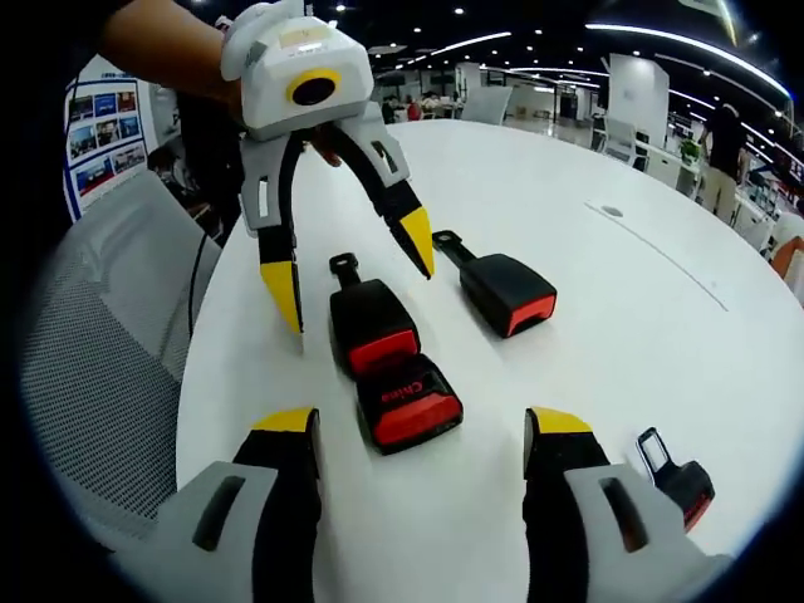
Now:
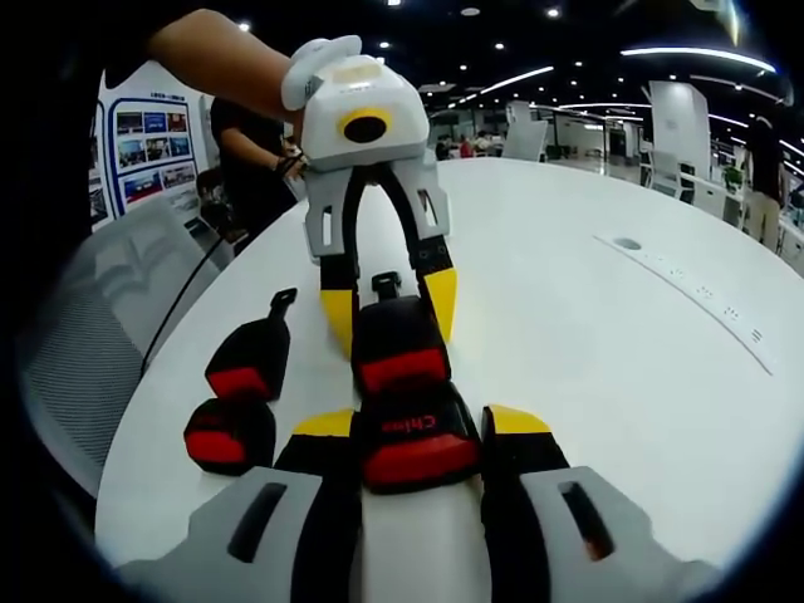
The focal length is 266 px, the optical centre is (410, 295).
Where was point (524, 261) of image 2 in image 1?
[544, 224]
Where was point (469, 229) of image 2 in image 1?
[482, 193]
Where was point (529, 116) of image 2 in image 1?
[479, 77]
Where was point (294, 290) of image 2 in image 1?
[349, 254]
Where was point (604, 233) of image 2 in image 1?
[589, 200]
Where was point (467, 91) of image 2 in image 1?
[417, 52]
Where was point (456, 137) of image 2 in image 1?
[402, 98]
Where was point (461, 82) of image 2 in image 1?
[412, 44]
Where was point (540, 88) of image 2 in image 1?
[494, 51]
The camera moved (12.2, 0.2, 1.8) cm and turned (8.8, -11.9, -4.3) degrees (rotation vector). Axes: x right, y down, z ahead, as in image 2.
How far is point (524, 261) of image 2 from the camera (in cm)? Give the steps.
Match in image 1: (544, 224)
Lens distortion: too large to triangulate
Depth by eye ~ 25.6 cm
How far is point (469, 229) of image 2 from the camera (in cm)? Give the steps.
Match in image 1: (482, 193)
Lens distortion: too large to triangulate
Depth by eye ~ 36.2 cm
